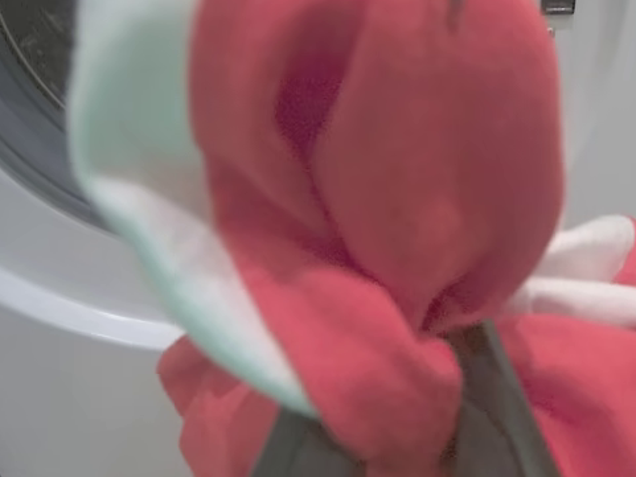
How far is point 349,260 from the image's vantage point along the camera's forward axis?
7.5 cm

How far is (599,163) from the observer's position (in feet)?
1.378

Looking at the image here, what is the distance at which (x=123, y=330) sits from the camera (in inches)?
20.06

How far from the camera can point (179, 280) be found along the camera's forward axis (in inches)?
2.91

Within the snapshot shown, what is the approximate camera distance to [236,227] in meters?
0.073

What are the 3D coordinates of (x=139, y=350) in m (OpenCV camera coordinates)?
(-0.130, 0.083, 0.514)

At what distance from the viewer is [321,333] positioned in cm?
7.1

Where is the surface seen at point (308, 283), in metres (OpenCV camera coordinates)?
(-0.001, 0.005, 0.072)

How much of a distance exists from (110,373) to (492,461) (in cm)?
49.7

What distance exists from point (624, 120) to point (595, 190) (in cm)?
5.5

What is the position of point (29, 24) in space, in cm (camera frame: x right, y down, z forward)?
(-16.8, -12.6, 40.2)

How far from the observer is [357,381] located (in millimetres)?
71

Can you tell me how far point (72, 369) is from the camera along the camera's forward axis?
0.524 m

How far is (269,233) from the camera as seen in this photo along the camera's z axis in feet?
0.241

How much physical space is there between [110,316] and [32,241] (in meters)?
0.078

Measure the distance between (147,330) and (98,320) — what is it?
3.5cm
